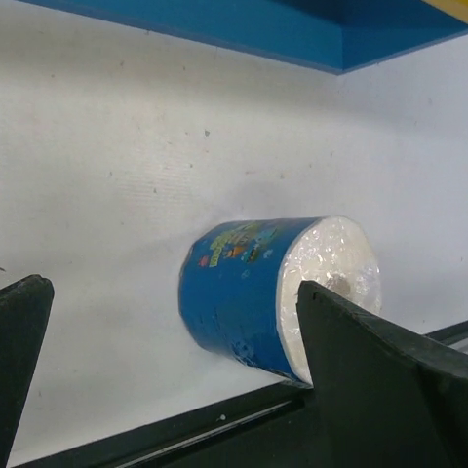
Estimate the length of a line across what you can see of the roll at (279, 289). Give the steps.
Physical span ≈ 10.0 cm
Edges: (276, 220), (283, 376)
Apparent span = √((283 - 276)² + (376 - 220)²) = 156 px
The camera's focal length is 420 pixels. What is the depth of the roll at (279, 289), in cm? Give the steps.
Depth = focal length × physical span / apparent span = 420 × 10.0 / 156 = 26.9 cm
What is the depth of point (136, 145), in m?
0.302
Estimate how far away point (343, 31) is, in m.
0.426
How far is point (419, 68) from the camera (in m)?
0.546
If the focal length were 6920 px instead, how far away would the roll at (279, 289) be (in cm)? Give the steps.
Depth = focal length × physical span / apparent span = 6920 × 10.0 / 156 = 443.6 cm
